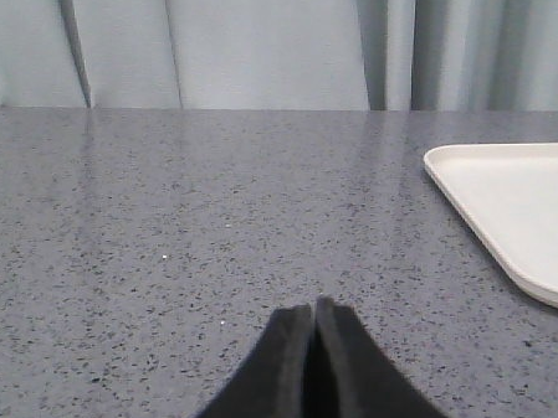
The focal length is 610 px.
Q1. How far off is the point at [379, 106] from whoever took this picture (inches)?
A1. The point at [379, 106] sits about 24.0 in away.

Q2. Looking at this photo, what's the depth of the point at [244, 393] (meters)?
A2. 0.084 m from the camera.

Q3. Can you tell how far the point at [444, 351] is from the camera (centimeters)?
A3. Close to 24.8 cm.

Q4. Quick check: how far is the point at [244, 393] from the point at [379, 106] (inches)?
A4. About 21.8 in.

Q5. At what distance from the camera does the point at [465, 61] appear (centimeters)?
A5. The point at [465, 61] sits about 58.7 cm away.

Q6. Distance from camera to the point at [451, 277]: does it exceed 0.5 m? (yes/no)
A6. no

